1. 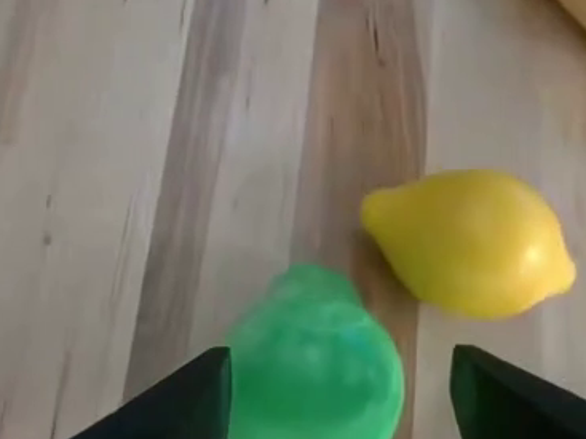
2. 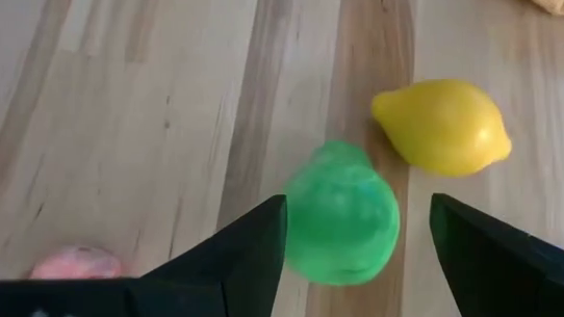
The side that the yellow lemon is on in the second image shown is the right.
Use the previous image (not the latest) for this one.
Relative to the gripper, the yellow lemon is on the right.
